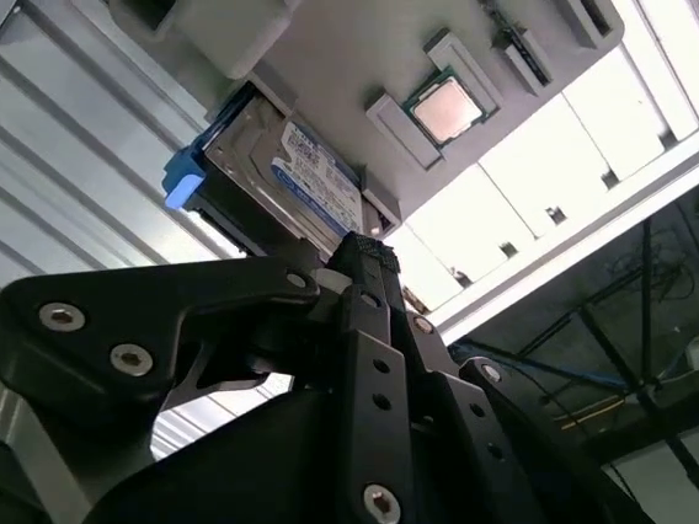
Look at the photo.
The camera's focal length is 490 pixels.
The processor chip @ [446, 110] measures 3.0 cm across.
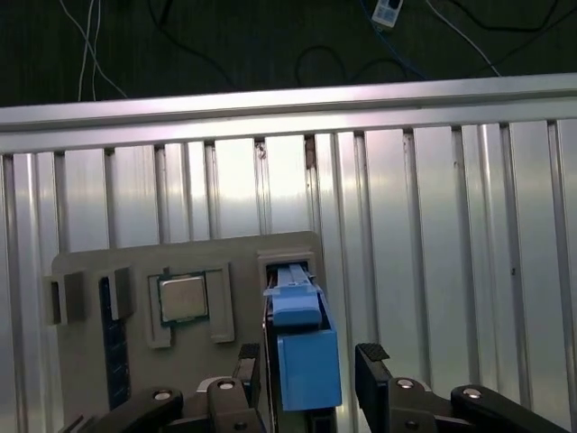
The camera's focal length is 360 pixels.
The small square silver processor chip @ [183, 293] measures 3.2 cm across.
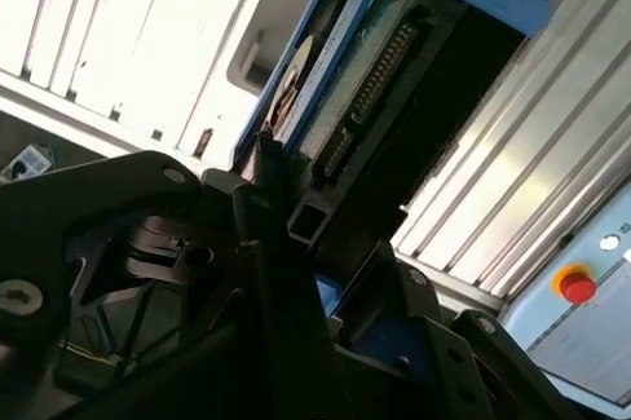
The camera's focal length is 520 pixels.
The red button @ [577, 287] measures 3.0 cm across.
